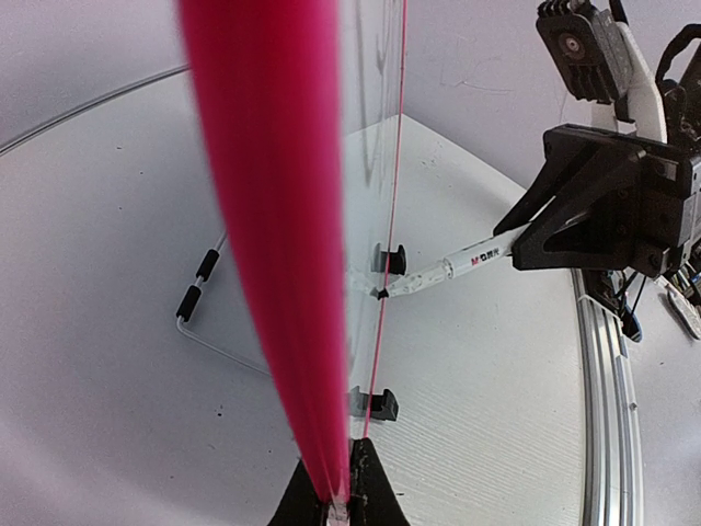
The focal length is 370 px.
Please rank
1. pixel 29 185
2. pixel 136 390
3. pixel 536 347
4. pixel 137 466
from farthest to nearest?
pixel 536 347 → pixel 29 185 → pixel 136 390 → pixel 137 466

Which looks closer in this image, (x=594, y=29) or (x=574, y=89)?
(x=594, y=29)

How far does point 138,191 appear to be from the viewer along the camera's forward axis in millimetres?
323

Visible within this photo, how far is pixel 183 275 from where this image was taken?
0.283 meters

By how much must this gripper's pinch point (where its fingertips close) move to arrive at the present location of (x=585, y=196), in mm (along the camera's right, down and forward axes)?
(112, -79, 52)

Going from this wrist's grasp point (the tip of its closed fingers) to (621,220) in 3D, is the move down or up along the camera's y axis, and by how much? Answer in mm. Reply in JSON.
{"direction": "up", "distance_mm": 70}

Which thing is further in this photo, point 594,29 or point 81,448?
point 81,448

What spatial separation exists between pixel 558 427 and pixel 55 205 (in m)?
0.533

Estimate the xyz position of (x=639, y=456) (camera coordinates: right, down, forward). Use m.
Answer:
(0.349, 0.234, 0.295)

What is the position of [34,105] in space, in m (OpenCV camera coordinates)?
(-0.384, -0.188, 0.331)

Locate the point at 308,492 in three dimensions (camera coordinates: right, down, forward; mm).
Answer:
(-7, 50, 68)

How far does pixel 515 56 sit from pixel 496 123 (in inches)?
5.51

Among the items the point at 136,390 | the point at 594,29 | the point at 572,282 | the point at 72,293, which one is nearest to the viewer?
the point at 594,29

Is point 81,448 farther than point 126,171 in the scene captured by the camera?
No

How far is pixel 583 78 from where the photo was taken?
0.464 feet

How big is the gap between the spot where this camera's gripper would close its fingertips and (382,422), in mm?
183

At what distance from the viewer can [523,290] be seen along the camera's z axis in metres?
0.433

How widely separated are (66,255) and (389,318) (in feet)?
0.940

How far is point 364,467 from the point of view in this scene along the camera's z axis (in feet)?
0.251

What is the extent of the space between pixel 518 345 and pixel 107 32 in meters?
0.644

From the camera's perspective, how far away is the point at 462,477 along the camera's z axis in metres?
0.245

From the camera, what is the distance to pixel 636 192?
0.144m

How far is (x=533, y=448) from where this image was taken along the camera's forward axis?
28.1 centimetres

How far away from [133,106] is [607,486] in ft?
2.331

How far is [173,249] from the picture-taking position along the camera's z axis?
0.296 metres

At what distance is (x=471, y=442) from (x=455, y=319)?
126 mm

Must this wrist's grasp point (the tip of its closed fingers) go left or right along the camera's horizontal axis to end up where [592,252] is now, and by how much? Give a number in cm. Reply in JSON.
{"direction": "right", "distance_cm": 12.7}
